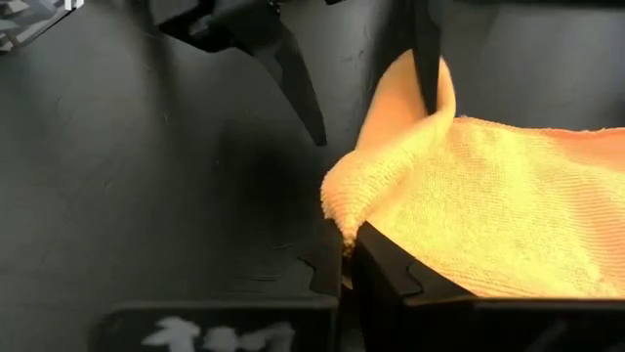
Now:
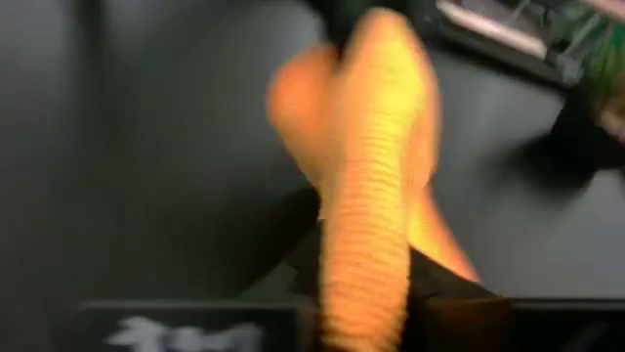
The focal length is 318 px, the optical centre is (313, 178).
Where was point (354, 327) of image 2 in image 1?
moved
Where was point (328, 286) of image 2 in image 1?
moved
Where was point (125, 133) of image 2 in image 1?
[205, 154]
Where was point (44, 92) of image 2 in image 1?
[131, 129]
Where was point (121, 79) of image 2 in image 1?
[195, 104]
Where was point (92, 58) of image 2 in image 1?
[168, 90]
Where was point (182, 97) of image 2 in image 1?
[253, 109]
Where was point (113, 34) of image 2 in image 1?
[183, 65]
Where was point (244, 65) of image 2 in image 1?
[309, 66]
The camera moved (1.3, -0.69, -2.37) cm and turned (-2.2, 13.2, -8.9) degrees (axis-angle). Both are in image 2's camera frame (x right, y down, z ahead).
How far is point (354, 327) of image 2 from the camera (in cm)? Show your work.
Match in image 1: it moved, so can't triangulate
Depth by eye ≈ 5.9 cm
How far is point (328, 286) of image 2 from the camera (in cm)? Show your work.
Match in image 1: it moved, so can't triangulate
Depth by eye ≈ 6.5 cm
